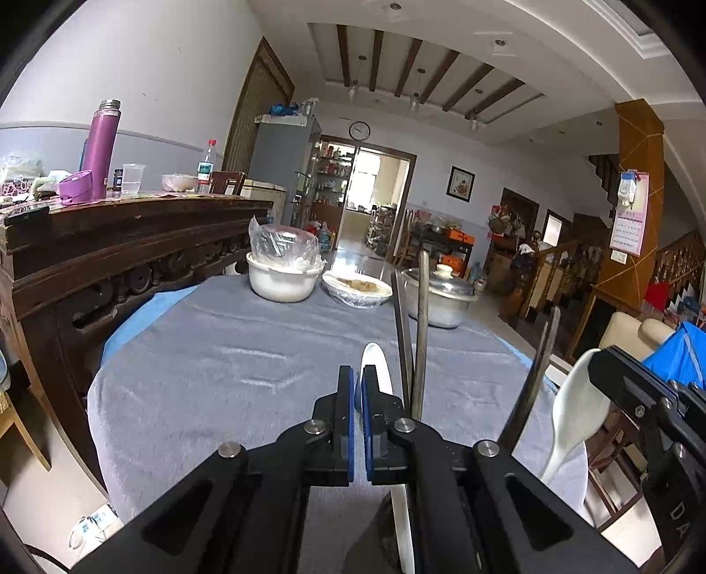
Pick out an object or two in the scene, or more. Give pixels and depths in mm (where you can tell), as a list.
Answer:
- grey-clothed desk (230,353): 369 mm
- white spoon (375,358)

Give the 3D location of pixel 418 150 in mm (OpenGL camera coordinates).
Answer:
(1195, 2742, -4219)

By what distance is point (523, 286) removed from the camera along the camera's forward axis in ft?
9.636

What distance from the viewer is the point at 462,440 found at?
299 mm

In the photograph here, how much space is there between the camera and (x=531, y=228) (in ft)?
15.064

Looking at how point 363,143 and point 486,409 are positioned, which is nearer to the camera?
point 486,409

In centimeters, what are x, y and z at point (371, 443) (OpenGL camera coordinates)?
(0.6, -4.2, -7.3)

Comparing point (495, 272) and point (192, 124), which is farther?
point (495, 272)

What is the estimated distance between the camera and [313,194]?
4.219m

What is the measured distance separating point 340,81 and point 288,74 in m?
0.814

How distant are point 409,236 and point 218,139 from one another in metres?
3.446

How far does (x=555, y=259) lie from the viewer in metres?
2.675

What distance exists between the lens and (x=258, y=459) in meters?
0.066

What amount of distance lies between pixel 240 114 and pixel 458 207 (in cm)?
396.4

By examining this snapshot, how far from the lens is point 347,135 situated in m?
4.172

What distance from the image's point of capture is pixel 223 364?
0.344 meters

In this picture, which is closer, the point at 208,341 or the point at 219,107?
the point at 208,341

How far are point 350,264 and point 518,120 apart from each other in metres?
3.406
